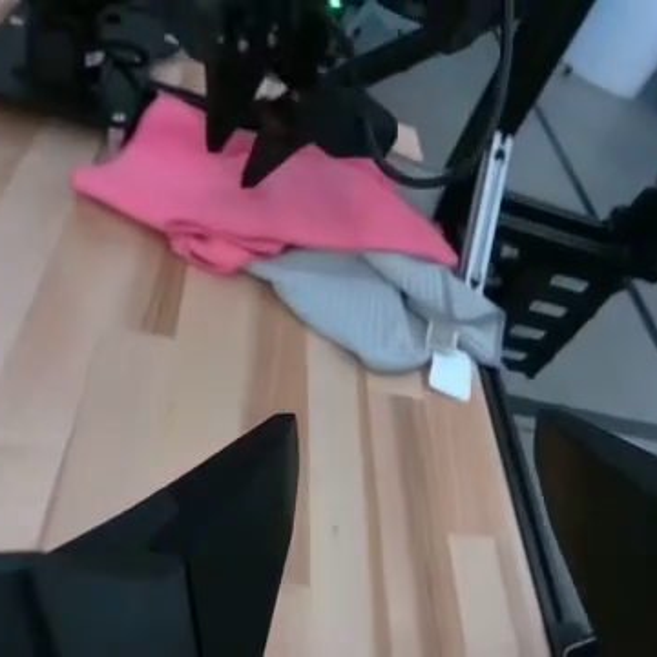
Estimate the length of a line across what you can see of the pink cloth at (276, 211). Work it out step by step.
Actual span ~ 27.7 cm
Edges: (113, 159), (443, 264)
Span in the image = sqrt((443 - 113)**2 + (264 - 159)**2) = 346 px
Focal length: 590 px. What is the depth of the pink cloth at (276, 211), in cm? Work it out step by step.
Depth = focal length * actual span / span in the image = 590 * 27.7 / 346 = 47.2 cm
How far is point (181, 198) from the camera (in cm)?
44.0
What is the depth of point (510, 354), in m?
0.740
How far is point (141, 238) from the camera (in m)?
0.431
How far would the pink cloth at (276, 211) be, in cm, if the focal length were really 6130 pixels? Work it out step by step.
Depth = focal length * actual span / span in the image = 6130 * 27.7 / 346 = 490.8 cm
